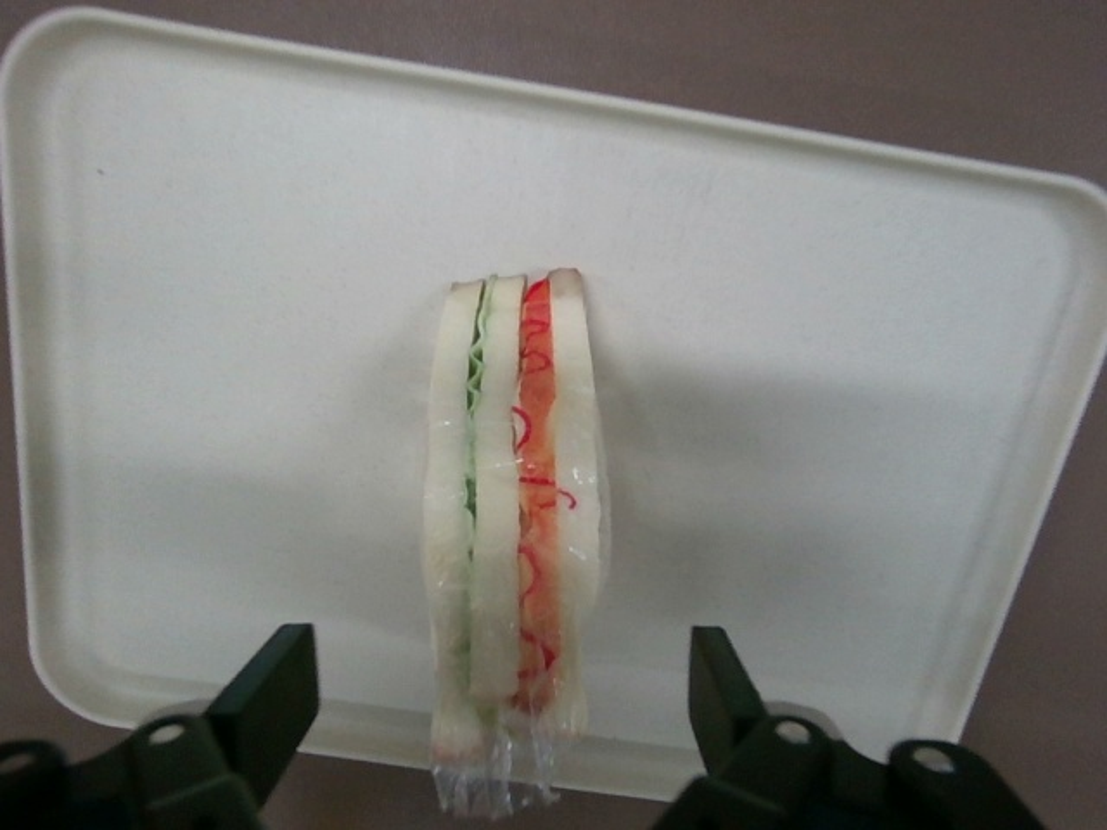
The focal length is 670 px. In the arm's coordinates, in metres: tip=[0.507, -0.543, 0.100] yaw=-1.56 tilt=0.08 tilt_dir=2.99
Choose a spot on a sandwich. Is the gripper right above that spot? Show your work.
Sandwich: pixel (514, 517)
Where the gripper would land: (514, 596)
Gap right in the picture ≈ 0.000 m
Gap up in the picture ≈ 0.021 m
Picture right, in the arm's axes = (cos(yaw), sin(yaw)) = (cos(-1.56), sin(-1.56)) = (0.011, -1.000)
Picture up, in the arm's axes = (-sin(yaw), cos(yaw)) = (1.000, 0.011)
Move = gap right × picture right + gap up × picture up = 0.000 × (0.011, -1.000) + 0.021 × (1.000, 0.011) = (0.021, 0.000) m
New position = tip + move = (0.507, -0.543) + (0.021, 0.000) = (0.528, -0.543) m
Length of the move = √(0.021² + 0.000²) = 0.021 m
Lined up (within 0.02 m)? 0.021 ≥ 0.02, so no
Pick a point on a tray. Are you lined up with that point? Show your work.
Tray: pixel (225, 346)
Where the gripper would land: (514, 596)
Gap right in the picture ≈ -0.108 m
Gap up in the picture ≈ 0.060 m
Picture right, in the arm's axes = (cos(yaw), sin(yaw)) = (cos(-1.56), sin(-1.56)) = (0.011, -1.000)
Picture up, in the arm's axes = (-sin(yaw), cos(yaw)) = (1.000, 0.011)
Move = gap right × picture right + gap up × picture up = -0.108 × (0.011, -1.000) + 0.060 × (1.000, 0.011) = (0.059, 0.109) m
New position = tip + move = (0.507, -0.543) + (0.059, 0.109) = (0.566, -0.434) m
Length of the move = √(0.059² + 0.109²) = 0.124 m
Lined up (within 0.02 m)? 0.124 ≥ 0.02, so no
